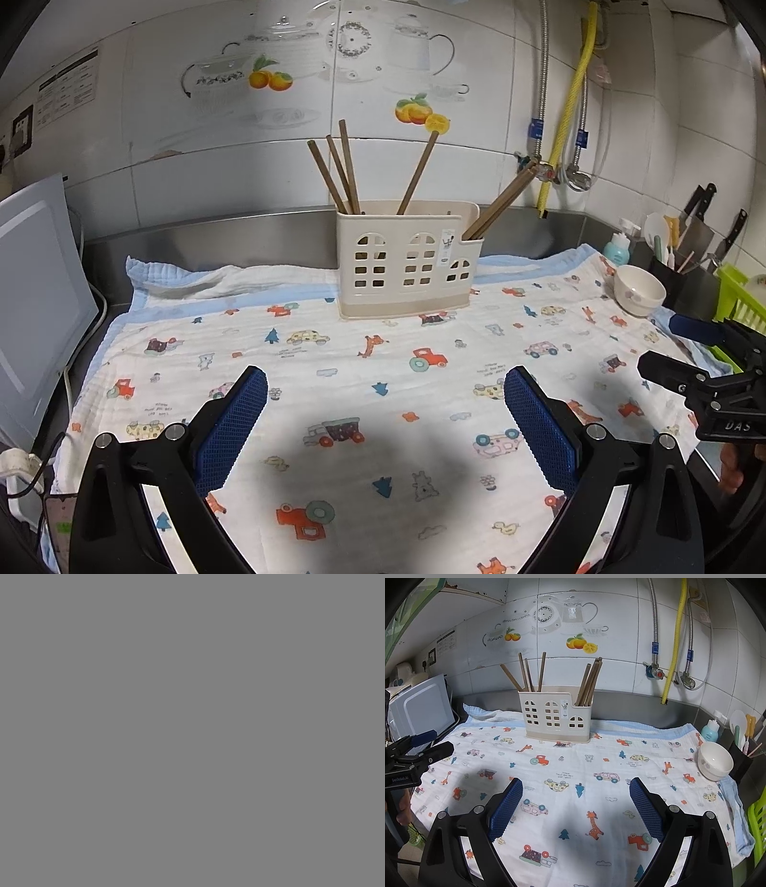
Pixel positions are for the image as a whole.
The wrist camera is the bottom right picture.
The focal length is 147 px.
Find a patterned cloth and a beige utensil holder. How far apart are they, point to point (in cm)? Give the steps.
Patterned cloth: pixel (575, 768), depth ≈ 32.4 cm
Beige utensil holder: pixel (555, 714), depth ≈ 36.7 cm
Offset across the image ≈ 13.7 cm
Depth offset = 36.7 - 32.4 = 4.3 cm
Total distance = √(offset across the image² + depth offset²) = √(13.7² + 4.3²) = 14.4 cm
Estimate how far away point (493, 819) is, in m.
0.063
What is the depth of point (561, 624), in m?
0.359
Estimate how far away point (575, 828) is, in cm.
20.7
